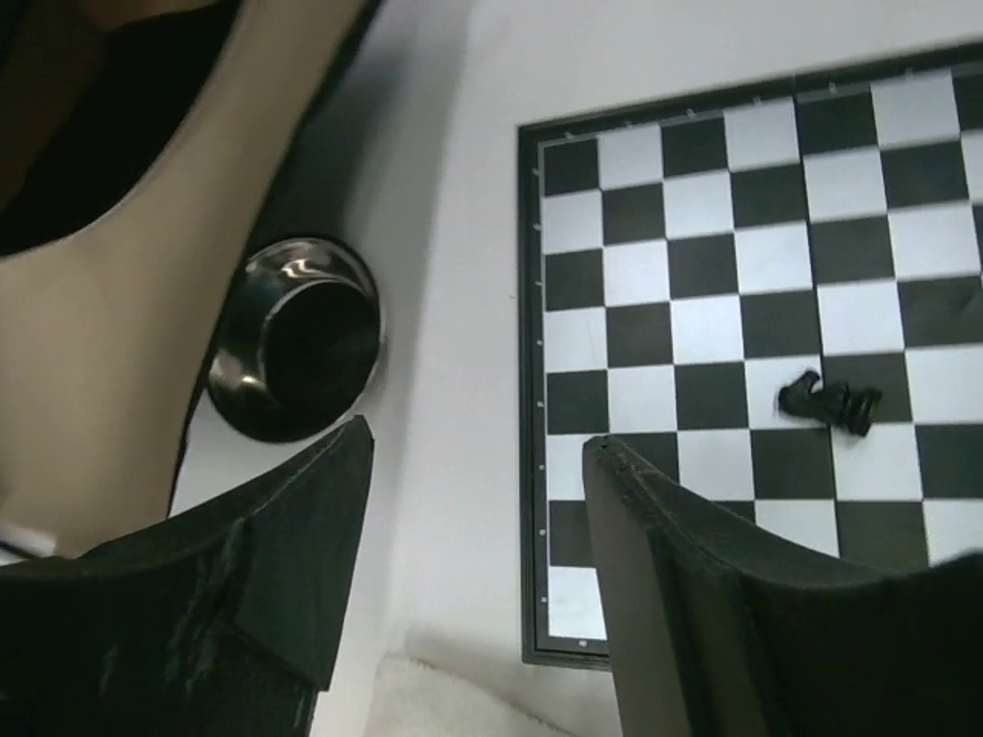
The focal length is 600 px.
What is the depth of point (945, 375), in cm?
28.1
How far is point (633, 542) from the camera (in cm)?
9.7
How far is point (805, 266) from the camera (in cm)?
30.8
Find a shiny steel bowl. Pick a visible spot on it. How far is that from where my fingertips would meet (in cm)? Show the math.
Where the fingertips would meet: at (469, 451), depth ≈ 14.9 cm
Shiny steel bowl: at (295, 340), depth ≈ 41.9 cm
Forward = object depth − fingertip depth = 41.9 − 14.9 = 27.0 cm
Right of the fingertips ≈ -13.3 cm
Down from the fingertips ≈ -4.4 cm
Distance = √(forward² + right² + down²) = √(27.0² + (-13.3)² + (-4.4)²) = 30.4 cm
